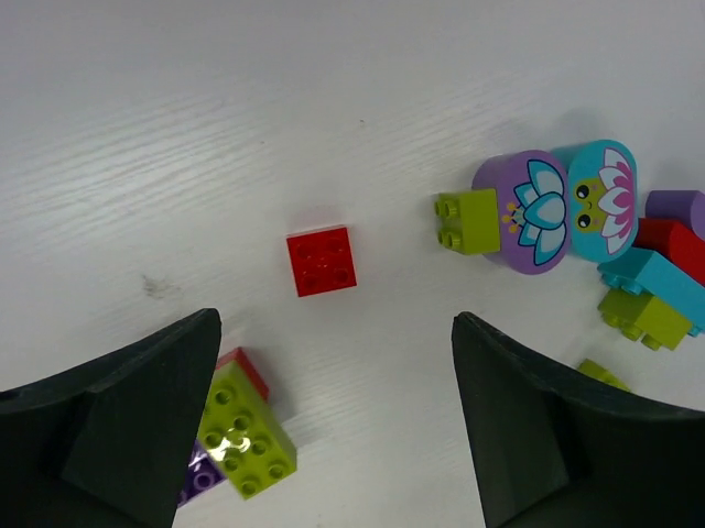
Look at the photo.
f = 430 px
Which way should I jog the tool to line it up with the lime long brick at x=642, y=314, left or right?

Right

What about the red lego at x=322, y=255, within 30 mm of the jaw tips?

No

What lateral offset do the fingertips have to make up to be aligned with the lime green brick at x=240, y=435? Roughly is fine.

Left 47 mm

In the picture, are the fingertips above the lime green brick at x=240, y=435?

Yes

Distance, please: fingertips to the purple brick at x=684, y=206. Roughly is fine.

About 207 mm

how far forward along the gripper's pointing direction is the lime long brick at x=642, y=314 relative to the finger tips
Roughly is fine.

About 48 mm

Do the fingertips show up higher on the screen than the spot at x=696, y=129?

No

